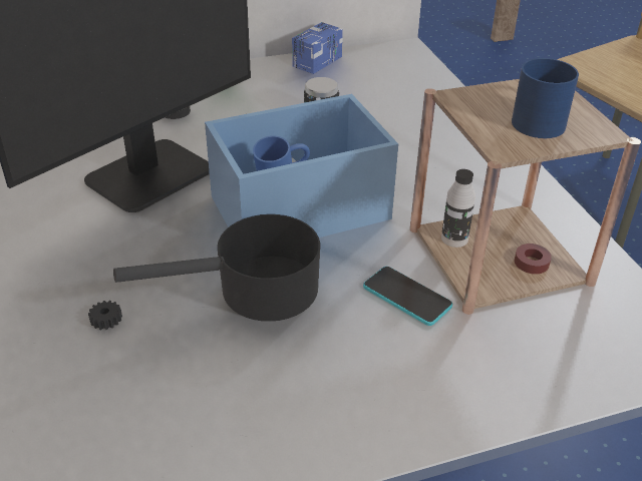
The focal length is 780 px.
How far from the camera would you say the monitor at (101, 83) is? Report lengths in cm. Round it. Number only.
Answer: 142
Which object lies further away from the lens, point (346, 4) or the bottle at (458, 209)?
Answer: point (346, 4)
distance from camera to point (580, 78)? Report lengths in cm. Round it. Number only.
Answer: 229
